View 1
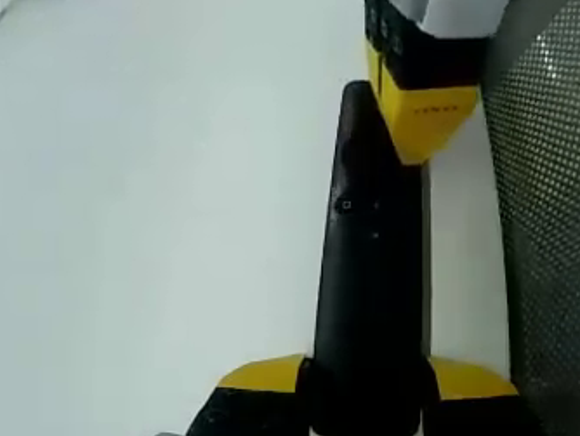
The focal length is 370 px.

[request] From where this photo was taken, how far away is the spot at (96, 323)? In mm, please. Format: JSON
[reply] {"answer_mm": 158}
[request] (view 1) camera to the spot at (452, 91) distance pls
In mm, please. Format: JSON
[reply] {"answer_mm": 97}
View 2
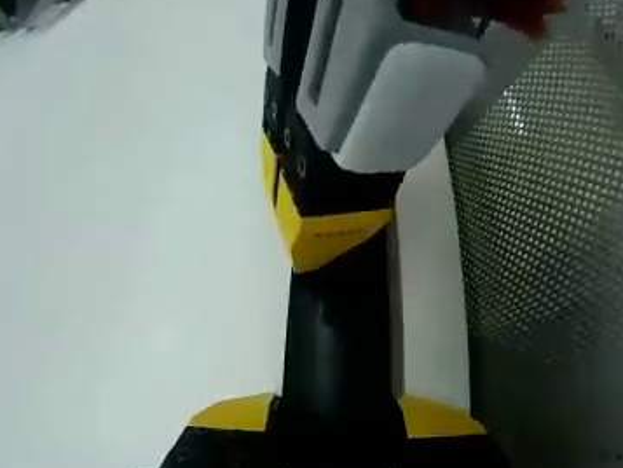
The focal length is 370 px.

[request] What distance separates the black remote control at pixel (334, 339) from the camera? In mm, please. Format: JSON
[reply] {"answer_mm": 125}
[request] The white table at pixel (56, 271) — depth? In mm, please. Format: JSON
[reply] {"answer_mm": 162}
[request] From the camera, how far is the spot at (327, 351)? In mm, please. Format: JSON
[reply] {"answer_mm": 123}
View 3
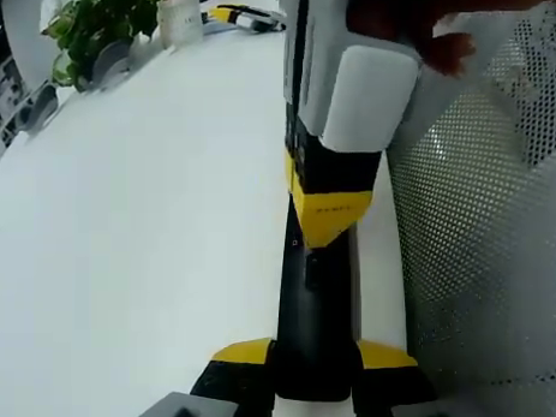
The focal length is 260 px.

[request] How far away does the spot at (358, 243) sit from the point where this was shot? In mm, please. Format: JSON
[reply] {"answer_mm": 151}
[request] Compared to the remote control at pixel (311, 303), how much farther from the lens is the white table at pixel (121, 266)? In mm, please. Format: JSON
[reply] {"answer_mm": 41}
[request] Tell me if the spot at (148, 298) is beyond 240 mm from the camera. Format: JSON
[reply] {"answer": false}
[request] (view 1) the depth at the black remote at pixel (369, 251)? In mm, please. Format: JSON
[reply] {"answer_mm": 136}
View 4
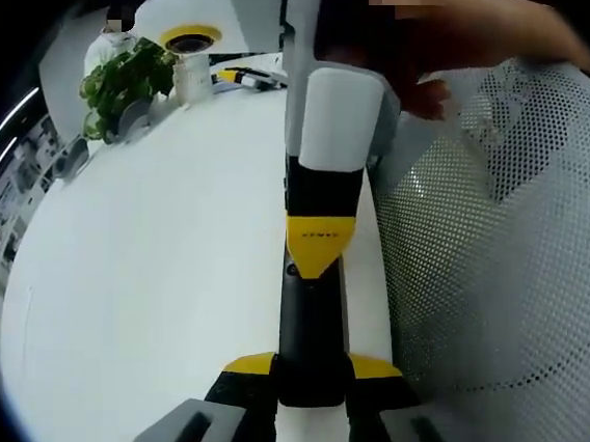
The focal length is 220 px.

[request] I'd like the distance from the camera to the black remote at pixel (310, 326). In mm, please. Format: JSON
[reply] {"answer_mm": 117}
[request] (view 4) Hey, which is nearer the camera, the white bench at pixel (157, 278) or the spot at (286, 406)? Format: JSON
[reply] {"answer": "spot at (286, 406)"}
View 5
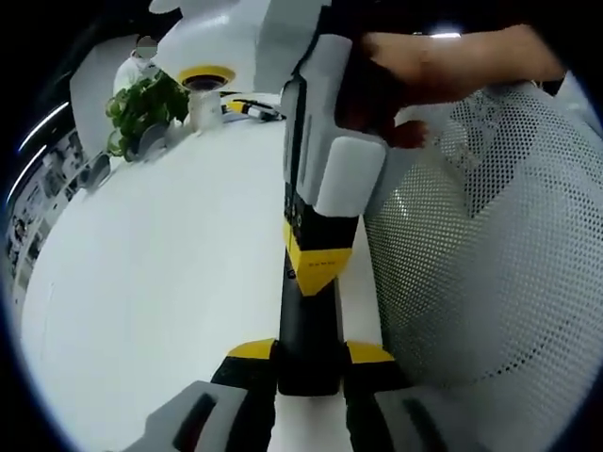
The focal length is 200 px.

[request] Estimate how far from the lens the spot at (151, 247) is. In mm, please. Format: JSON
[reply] {"answer_mm": 178}
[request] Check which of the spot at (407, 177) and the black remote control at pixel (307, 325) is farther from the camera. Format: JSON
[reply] {"answer": "spot at (407, 177)"}
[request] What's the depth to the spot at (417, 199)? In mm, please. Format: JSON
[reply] {"answer_mm": 152}
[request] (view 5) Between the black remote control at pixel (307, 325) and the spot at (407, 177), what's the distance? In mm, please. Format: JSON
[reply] {"answer_mm": 155}
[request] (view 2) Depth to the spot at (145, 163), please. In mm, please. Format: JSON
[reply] {"answer_mm": 193}
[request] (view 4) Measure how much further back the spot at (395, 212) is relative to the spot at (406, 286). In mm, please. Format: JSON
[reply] {"answer_mm": 34}
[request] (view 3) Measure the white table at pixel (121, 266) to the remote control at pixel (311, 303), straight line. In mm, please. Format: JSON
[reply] {"answer_mm": 143}
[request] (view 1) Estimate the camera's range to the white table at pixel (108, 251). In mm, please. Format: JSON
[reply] {"answer_mm": 173}
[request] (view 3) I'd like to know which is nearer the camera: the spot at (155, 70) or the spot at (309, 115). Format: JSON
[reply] {"answer": "spot at (309, 115)"}
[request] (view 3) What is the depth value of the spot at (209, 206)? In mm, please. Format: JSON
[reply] {"answer_mm": 184}
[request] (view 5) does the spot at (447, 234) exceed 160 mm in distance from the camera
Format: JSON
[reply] {"answer": false}
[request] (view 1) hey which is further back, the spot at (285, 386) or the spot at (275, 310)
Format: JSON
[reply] {"answer": "spot at (275, 310)"}
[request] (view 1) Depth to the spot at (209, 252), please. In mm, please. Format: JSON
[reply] {"answer_mm": 161}
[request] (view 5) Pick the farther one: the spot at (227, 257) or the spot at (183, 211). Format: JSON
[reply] {"answer": "spot at (183, 211)"}
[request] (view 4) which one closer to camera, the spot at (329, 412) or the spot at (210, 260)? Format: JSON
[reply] {"answer": "spot at (329, 412)"}
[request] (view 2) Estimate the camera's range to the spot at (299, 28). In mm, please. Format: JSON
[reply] {"answer_mm": 91}
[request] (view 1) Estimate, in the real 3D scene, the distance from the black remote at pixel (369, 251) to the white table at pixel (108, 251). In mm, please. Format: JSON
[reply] {"answer_mm": 129}
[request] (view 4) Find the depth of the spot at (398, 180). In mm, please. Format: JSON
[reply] {"answer_mm": 183}
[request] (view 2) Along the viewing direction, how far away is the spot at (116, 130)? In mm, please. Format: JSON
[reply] {"answer_mm": 210}
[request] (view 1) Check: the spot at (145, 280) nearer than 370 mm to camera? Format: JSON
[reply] {"answer": true}
